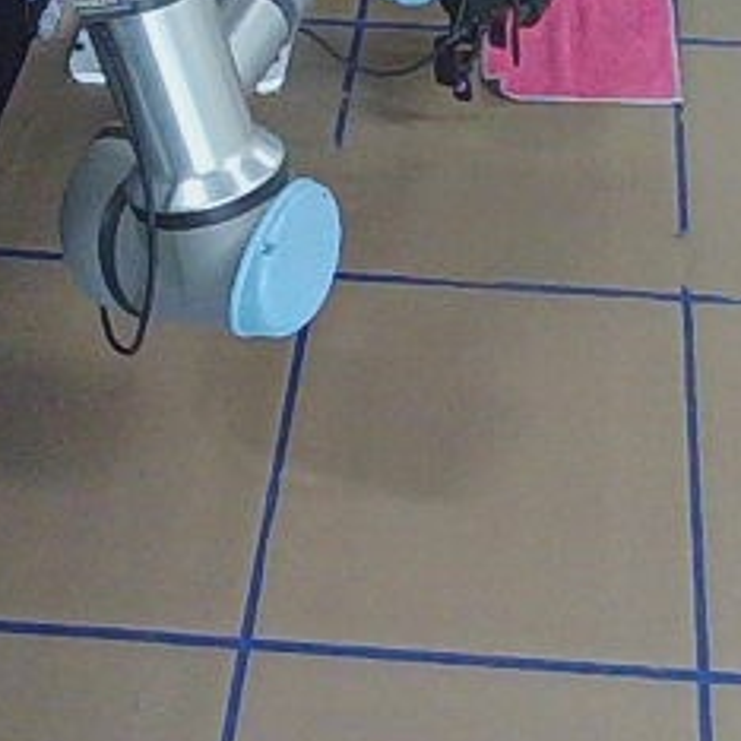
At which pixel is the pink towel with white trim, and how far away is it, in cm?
(609, 33), 146.4 cm
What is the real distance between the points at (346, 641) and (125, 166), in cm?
44.6
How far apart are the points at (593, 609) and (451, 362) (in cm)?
28.9
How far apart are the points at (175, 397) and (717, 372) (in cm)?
54.3
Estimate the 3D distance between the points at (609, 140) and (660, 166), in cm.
6.7
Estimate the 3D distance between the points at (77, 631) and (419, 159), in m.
0.628
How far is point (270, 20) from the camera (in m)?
1.044
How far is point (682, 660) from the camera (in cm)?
101.1
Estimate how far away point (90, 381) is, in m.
1.174
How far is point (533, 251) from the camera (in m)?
1.266
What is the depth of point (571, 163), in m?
1.345
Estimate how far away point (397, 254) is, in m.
1.266
